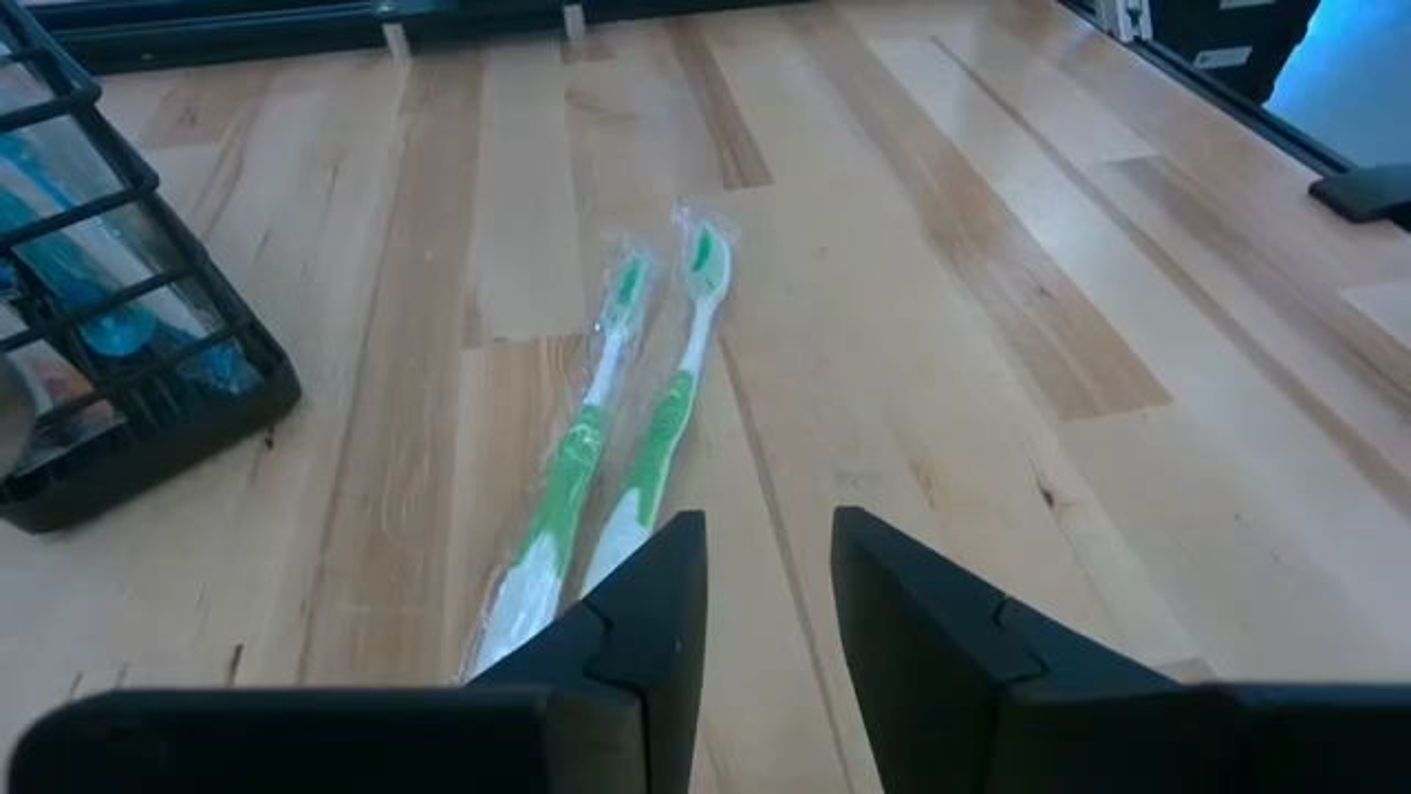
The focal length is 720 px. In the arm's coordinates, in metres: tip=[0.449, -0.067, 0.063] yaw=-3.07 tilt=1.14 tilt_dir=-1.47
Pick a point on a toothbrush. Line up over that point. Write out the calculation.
Toothbrush: at (708, 265)
Spot straight below the gripper: (771, 715)
Error right in the picture ≈ -0.014 m
Error up in the picture ≈ 0.149 m
Picture right, in the arm's axes = (cos(yaw), sin(yaw)) = (cos(-3.07), sin(-3.07)) = (-0.997, -0.072)
Picture up, in the arm's axes = (-sin(yaw), cos(yaw)) = (0.072, -0.997)
Move = error right × picture right + error up × picture up = -0.014 × (-0.997, -0.072) + 0.149 × (0.072, -0.997) = (0.025, -0.148) m
Target = tip + move = (0.449, -0.067) + (0.025, -0.148) = (0.474, -0.215) m
Length of the move = √(0.025² + (-0.148)²) = 0.150 m
Lined up before the move (within 0.02 m)? 0.150 ≥ 0.02, so no
